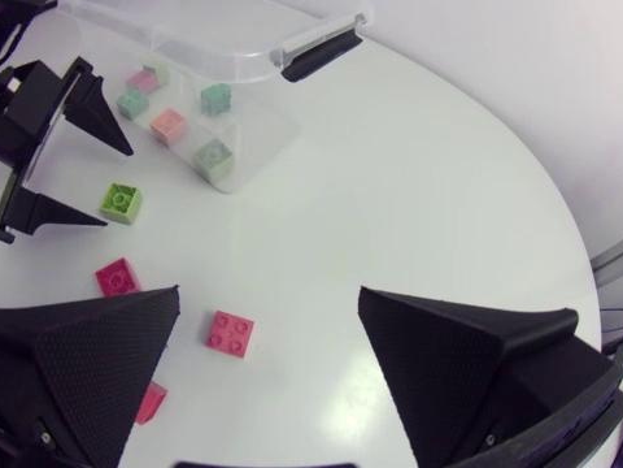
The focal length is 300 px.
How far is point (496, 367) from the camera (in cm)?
3.7
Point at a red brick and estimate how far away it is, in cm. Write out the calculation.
Position in the image: (230, 333)
Edge pixels: (209, 327), (248, 340)
Span in pixels = √((248 − 209)² + (340 − 327)²) = 41 px
Actual span ≈ 3.2 cm
Distance = focal length × actual span ÷ span in pixels = 300 × 3.2 ÷ 41 = 23.4 cm
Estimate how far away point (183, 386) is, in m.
0.209
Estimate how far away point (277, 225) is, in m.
0.289
